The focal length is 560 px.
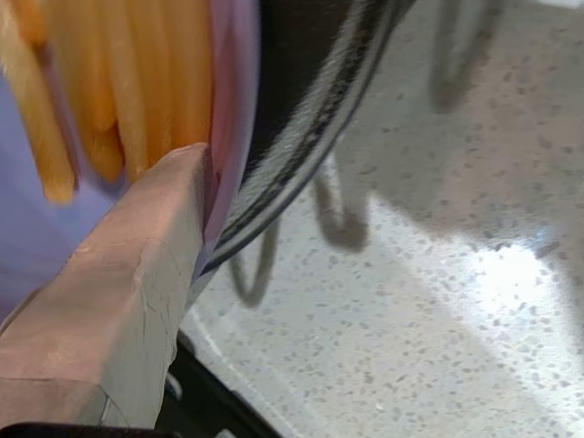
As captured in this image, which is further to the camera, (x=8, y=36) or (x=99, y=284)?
(x=8, y=36)

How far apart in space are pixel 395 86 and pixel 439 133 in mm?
22

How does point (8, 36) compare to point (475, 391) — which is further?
point (475, 391)

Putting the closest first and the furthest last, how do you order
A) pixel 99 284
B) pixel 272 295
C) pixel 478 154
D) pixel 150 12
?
1. pixel 99 284
2. pixel 150 12
3. pixel 478 154
4. pixel 272 295

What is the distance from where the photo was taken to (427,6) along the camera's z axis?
0.557 feet

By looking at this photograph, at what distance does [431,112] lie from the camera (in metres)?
0.182

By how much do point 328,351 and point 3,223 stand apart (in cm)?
13.1

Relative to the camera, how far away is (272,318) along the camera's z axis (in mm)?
247

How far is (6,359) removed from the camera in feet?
0.263

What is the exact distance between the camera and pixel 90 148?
163 mm

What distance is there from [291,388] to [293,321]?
0.121 ft

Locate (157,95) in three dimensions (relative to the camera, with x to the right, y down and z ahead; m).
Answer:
(-0.034, -0.031, 0.145)

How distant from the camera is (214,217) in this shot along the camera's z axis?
0.434 ft

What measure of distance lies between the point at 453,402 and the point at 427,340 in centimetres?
3.1

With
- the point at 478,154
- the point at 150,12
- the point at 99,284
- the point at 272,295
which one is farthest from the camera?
the point at 272,295

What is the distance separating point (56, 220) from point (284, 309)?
100 mm

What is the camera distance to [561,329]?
0.192 metres

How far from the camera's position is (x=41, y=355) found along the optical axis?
81 millimetres

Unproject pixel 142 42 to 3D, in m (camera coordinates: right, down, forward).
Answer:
(-0.036, -0.043, 0.141)

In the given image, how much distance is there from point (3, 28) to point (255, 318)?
14.9 cm

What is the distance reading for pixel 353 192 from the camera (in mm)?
206

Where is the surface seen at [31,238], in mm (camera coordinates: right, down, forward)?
(-81, 6, 184)

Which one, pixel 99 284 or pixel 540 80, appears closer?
pixel 99 284
